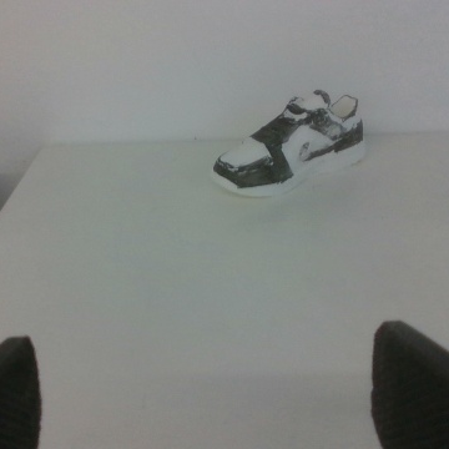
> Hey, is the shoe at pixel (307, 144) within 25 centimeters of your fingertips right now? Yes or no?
No
